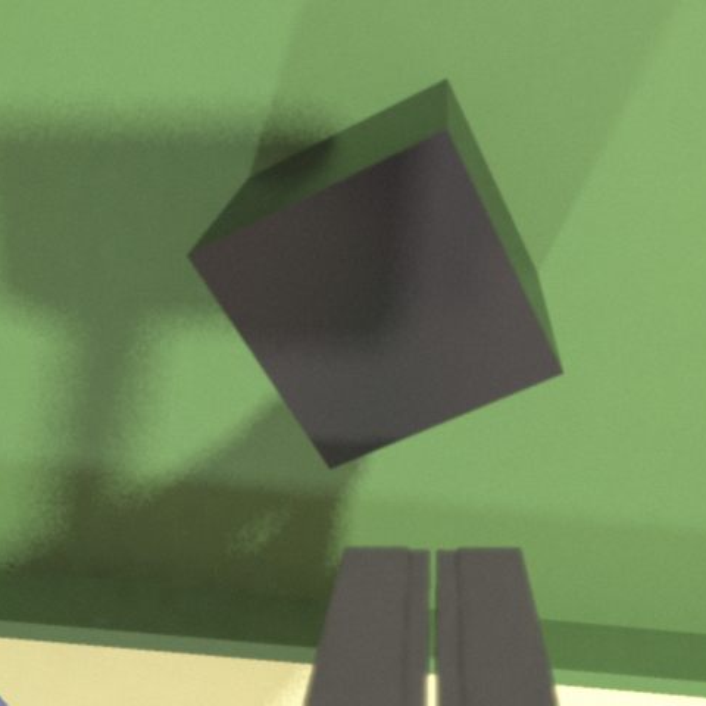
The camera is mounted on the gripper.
how far ahead along the gripper direction is the tray at (x=683, y=234)
(Unit: meters) A rough figure will do. Reply in plain English.
0.09 metres or so.

I need to center on the tray at (x=683, y=234). Shift left or right? Reply in plain English.
Right!

Work out how far left or right pixel (x=322, y=608) is from the claw. (Unit: meters) A rough figure will do. Reply in plain English.
From here, 0.03 metres left.

Is the gap between the fingertips and the block at (x=381, y=280) smaller than 0.1 metres?
yep

